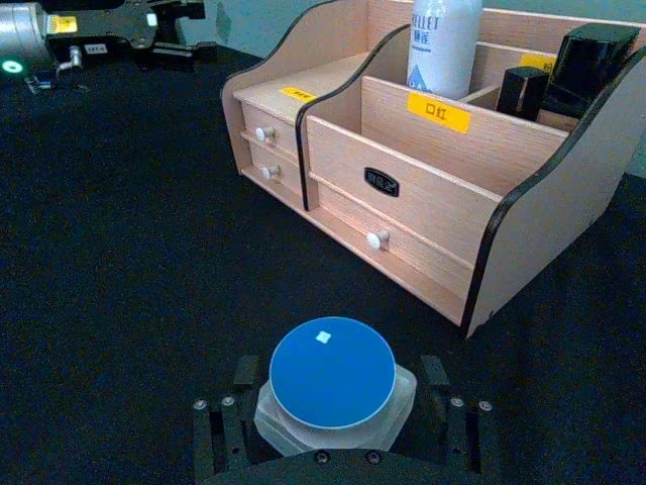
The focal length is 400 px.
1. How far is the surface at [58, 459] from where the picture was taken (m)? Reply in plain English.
It's 0.202 metres away.
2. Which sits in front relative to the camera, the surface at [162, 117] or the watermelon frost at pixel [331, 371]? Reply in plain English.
It looks like the watermelon frost at pixel [331, 371] is nearer.
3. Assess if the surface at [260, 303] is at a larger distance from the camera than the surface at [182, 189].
no
